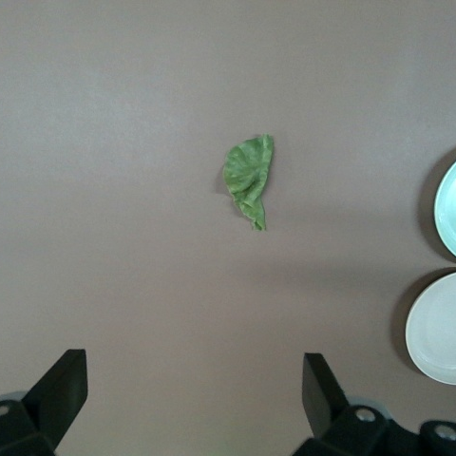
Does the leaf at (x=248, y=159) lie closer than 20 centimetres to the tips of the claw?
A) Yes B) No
B)
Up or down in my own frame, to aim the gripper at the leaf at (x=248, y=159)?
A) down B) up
B)
